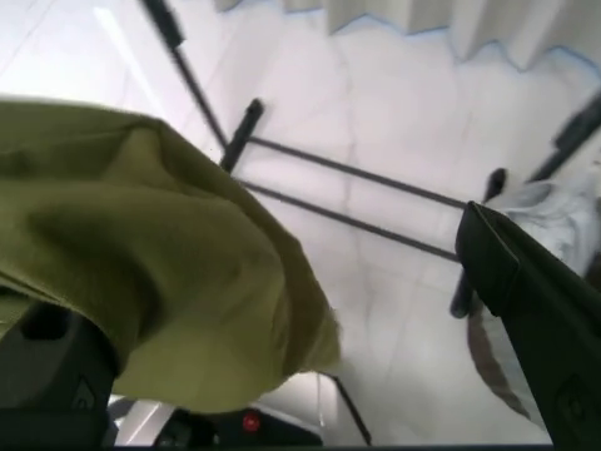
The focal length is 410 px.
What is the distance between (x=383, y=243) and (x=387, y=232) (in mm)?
31

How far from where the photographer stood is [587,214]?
1.795 feet

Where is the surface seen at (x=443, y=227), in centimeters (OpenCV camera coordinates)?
(36.7, 0.5, 106.0)

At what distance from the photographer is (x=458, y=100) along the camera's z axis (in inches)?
46.55

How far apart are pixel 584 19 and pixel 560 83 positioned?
0.16m

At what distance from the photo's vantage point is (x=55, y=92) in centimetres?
135.1

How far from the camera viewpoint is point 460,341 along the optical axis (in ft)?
3.17

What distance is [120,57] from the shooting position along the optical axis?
137.4 centimetres

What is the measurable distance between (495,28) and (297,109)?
0.59m

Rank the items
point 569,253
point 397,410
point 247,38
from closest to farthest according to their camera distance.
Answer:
point 569,253, point 397,410, point 247,38

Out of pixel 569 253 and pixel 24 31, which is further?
pixel 24 31

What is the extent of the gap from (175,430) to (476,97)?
3.731ft

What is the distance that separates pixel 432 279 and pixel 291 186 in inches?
17.67

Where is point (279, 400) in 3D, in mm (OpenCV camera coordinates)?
(-38, 315, 726)

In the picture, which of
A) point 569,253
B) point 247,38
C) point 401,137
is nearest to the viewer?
point 569,253

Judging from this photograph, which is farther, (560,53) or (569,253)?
(560,53)

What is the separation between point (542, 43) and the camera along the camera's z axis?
109.2 centimetres

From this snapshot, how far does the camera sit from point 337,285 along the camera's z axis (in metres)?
1.04

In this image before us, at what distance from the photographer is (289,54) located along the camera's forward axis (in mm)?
1304

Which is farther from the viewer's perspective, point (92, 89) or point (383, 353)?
point (92, 89)

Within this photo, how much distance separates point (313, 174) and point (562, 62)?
780 millimetres

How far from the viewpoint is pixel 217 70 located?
1.31m

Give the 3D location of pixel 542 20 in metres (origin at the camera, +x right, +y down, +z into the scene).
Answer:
(0.608, -0.515, 1.041)
